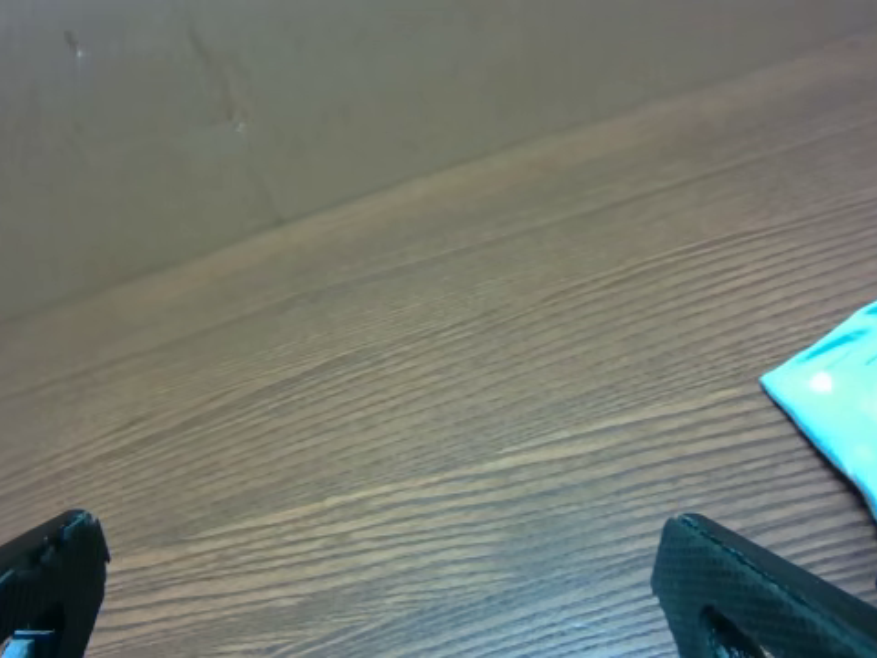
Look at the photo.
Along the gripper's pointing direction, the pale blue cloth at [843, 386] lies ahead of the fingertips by 15.3 centimetres.
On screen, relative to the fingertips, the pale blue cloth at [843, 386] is higher.
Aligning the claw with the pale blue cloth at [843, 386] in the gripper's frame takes 20.2 centimetres to the right and 6.0 centimetres down.
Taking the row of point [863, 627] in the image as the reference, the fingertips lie above it.
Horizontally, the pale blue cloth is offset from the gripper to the right.
